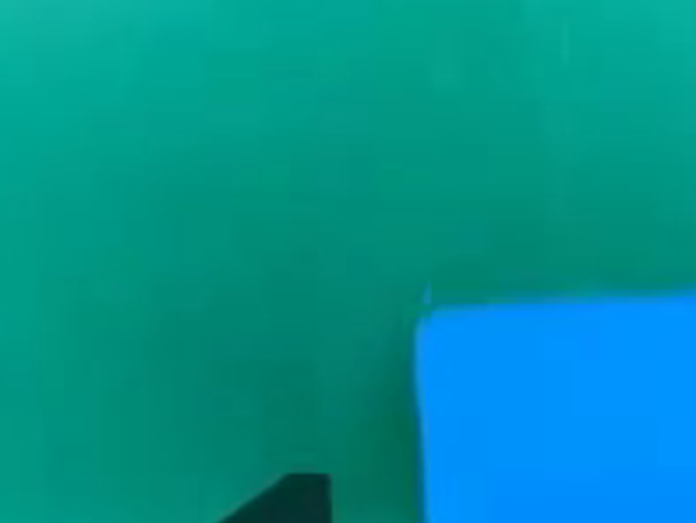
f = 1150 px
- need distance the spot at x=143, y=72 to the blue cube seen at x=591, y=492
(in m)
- Looks like 0.052m.
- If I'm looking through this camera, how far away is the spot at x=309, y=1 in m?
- It's 0.099m away.
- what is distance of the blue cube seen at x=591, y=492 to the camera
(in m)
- It's roughly 0.090m from the lens.
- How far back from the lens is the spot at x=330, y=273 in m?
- Looks like 0.104m.
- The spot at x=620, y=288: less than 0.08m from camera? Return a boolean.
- false
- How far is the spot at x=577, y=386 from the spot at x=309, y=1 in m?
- It comes to 0.040m.
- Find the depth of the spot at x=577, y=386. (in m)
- Roughly 0.094m.
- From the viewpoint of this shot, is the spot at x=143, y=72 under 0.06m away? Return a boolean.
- false
